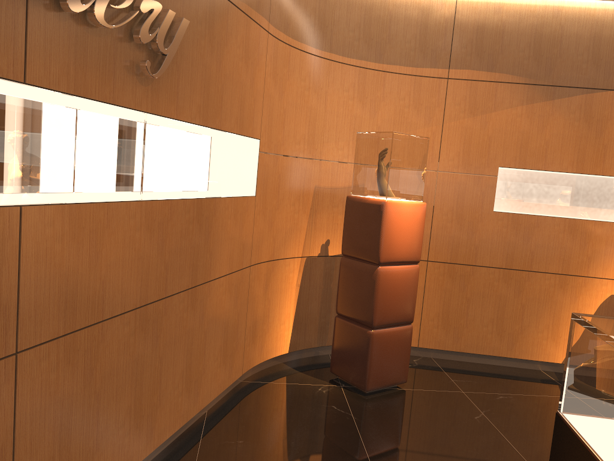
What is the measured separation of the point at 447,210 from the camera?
193 inches

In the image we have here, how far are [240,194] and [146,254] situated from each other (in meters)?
1.13

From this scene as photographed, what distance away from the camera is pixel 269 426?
11.3 feet

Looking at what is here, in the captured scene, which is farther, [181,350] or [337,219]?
[337,219]

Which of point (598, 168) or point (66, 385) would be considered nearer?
point (66, 385)

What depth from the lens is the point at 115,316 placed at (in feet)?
7.82

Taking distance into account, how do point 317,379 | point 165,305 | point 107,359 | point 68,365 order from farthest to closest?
point 317,379
point 165,305
point 107,359
point 68,365

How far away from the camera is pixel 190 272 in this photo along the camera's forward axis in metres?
3.02

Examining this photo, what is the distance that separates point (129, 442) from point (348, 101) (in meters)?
3.19

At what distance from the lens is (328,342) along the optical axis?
485 centimetres

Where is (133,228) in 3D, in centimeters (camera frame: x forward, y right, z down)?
(243, -79, -1)

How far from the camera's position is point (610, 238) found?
4.78 metres

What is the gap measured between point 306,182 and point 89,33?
259 cm

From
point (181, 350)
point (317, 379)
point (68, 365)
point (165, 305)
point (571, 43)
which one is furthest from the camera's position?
point (571, 43)

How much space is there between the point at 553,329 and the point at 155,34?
14.1ft

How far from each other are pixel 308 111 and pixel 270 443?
254 cm

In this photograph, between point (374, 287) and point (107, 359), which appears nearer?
point (107, 359)

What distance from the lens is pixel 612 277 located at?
189 inches

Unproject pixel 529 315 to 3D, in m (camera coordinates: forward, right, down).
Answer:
(4.91, 2.05, 0.78)

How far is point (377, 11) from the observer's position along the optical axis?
4619 millimetres

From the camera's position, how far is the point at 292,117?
13.8 ft

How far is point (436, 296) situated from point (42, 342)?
3.73 m

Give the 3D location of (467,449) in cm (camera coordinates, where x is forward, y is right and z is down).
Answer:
(336, 101, 138)
